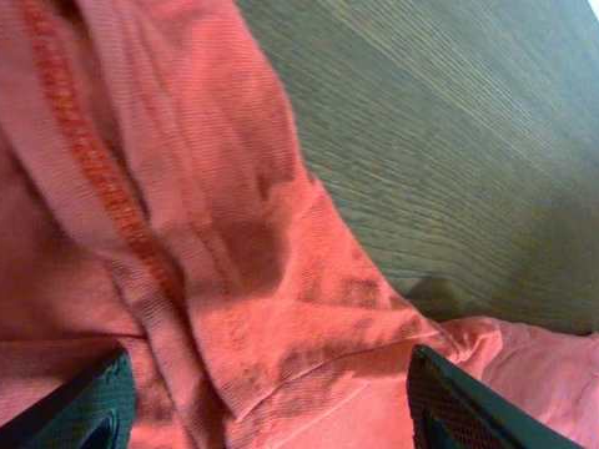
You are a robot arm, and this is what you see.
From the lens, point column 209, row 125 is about 10.6 centimeters away.
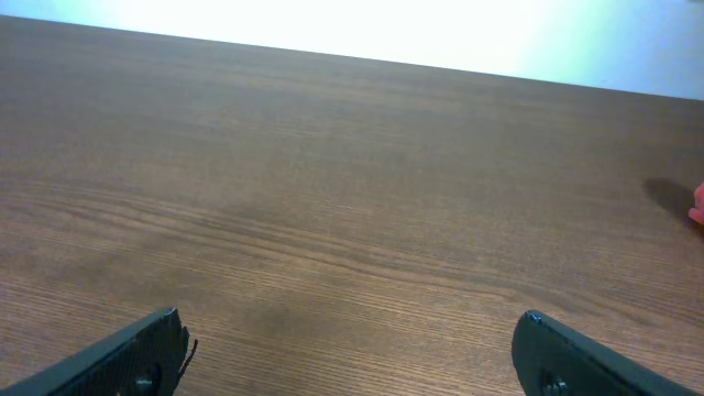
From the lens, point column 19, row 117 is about 41.2 centimeters away.
